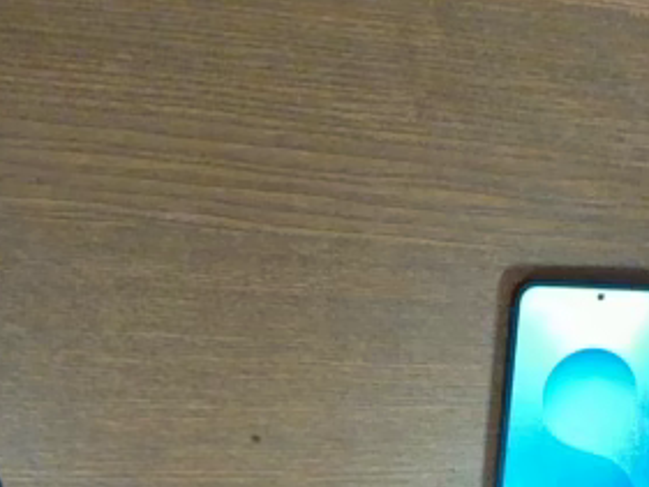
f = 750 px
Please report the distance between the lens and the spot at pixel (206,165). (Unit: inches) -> 12.0 in
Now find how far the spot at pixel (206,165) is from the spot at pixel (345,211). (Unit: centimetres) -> 5.9 cm
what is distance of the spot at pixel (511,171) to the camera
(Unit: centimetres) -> 31.6 cm
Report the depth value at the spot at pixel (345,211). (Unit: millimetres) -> 312 mm
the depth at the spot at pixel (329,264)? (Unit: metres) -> 0.314 m
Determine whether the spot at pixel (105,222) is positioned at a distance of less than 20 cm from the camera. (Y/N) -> N
